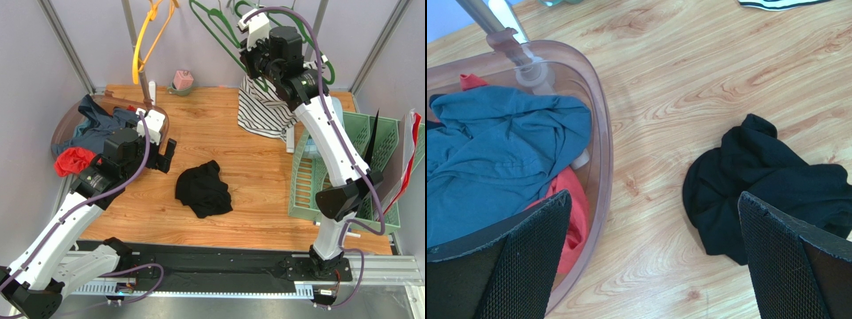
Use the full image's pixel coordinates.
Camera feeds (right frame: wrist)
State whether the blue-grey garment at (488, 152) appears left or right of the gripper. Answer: Left.
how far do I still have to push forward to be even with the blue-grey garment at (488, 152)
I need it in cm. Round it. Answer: 18cm.
